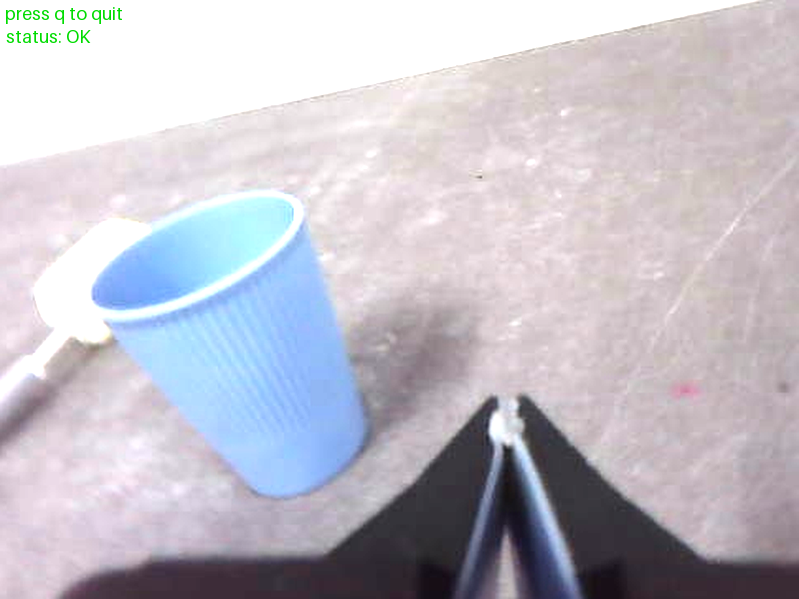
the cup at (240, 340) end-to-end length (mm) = 123
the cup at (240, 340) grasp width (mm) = 69
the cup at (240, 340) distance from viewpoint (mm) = 261
